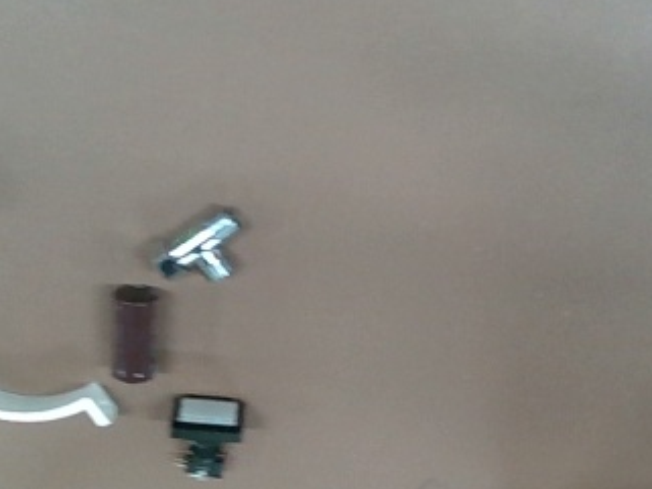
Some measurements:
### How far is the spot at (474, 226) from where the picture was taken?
0.535 metres

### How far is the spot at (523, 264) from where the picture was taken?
0.546 metres

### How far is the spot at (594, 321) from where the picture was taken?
0.564 metres

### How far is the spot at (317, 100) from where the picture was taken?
0.502 metres

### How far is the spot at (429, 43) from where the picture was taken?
0.494 metres

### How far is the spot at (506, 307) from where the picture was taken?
0.556 metres

